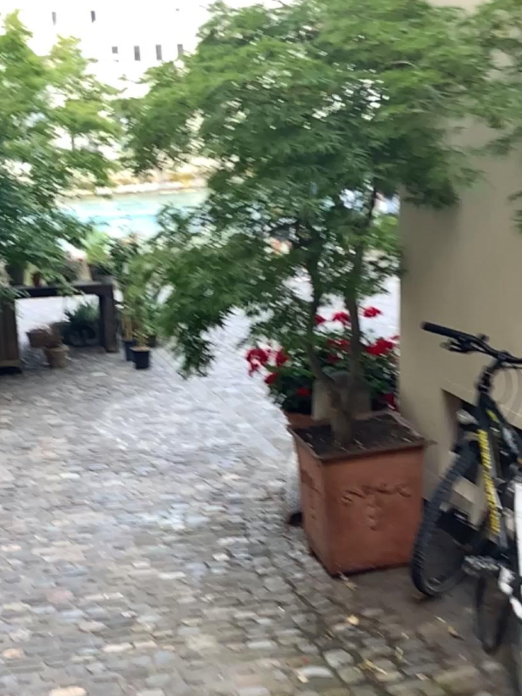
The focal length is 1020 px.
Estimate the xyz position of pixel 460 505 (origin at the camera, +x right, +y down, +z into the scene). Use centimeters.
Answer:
(77, 61, 395)

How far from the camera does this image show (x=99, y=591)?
4107mm

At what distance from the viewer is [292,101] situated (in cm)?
346

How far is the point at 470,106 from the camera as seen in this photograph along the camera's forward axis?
331 cm

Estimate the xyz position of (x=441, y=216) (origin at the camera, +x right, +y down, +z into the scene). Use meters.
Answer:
(0.77, -0.56, 4.48)

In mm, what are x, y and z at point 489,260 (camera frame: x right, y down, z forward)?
(882, -337, 4028)

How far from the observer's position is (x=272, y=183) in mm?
3674

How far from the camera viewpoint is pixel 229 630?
3.70 meters

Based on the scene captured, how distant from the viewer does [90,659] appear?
136 inches

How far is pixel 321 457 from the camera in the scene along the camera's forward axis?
4.26 meters

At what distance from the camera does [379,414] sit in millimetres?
4619

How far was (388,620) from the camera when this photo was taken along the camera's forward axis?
12.2ft
